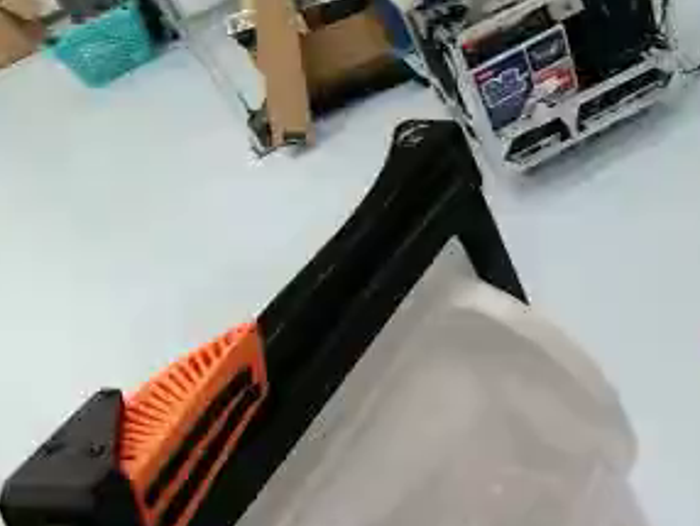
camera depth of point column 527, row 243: 1.34 meters
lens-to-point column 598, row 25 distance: 1.24 meters
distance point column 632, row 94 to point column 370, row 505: 1.44 meters
